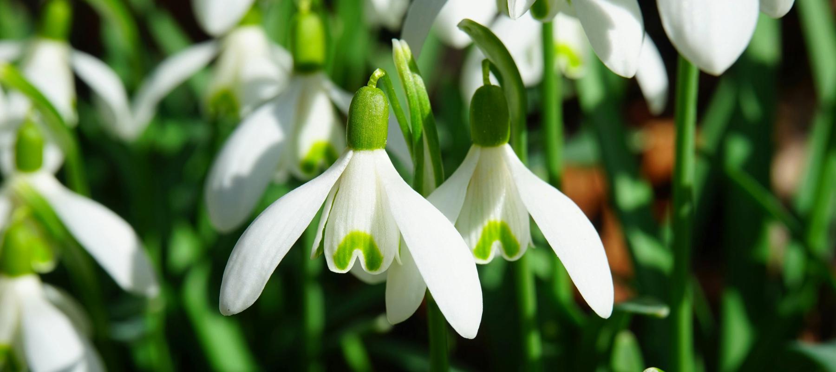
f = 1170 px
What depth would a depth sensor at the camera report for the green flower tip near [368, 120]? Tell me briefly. I'd say 13.7 cm.
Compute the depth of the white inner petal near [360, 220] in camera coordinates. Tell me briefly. The depth is 13.6 cm.
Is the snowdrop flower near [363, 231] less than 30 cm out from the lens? yes
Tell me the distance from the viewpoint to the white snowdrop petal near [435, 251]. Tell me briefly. I'd say 13.1 cm.
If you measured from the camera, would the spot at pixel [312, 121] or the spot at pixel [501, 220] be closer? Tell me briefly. The spot at pixel [501, 220] is in front.
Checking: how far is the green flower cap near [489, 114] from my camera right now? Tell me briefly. 14.3 cm, roughly.
